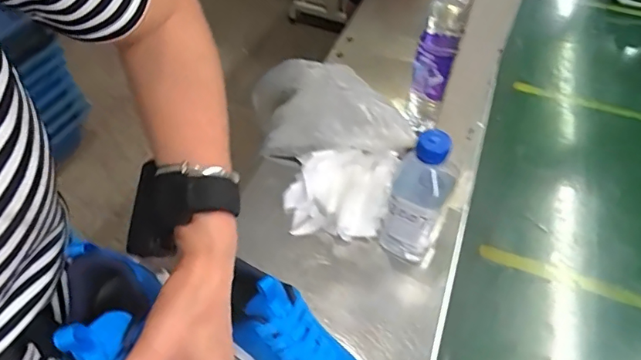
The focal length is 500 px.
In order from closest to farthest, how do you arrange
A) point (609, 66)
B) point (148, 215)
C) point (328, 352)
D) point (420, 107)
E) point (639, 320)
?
point (148, 215), point (328, 352), point (639, 320), point (420, 107), point (609, 66)

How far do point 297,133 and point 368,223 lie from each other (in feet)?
0.54

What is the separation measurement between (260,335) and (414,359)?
166 mm

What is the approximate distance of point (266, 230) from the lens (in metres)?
0.58

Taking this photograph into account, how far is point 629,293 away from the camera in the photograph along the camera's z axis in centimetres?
57.2

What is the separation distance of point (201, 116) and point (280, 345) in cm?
19.8

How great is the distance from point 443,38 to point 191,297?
46.1 cm

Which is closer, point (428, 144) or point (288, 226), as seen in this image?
point (428, 144)

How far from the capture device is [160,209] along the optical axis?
0.35 meters

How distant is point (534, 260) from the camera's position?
23.51 inches

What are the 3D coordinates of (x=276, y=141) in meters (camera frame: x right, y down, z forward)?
(-0.061, -0.053, 0.677)

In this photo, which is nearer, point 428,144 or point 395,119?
point 428,144

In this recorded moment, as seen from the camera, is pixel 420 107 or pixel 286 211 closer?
pixel 286 211

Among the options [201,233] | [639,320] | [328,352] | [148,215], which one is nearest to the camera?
[201,233]

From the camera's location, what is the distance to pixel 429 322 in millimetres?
512

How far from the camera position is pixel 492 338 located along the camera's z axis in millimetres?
526

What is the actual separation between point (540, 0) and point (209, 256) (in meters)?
0.94

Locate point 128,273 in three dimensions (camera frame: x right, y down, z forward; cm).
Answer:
(-13.1, 6.4, 33.7)

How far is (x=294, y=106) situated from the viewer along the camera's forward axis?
680 millimetres

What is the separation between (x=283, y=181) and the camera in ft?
2.06

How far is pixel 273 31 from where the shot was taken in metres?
2.12

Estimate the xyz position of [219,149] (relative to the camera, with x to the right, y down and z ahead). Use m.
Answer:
(-0.069, -0.021, 0.336)

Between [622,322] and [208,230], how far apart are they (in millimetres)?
468
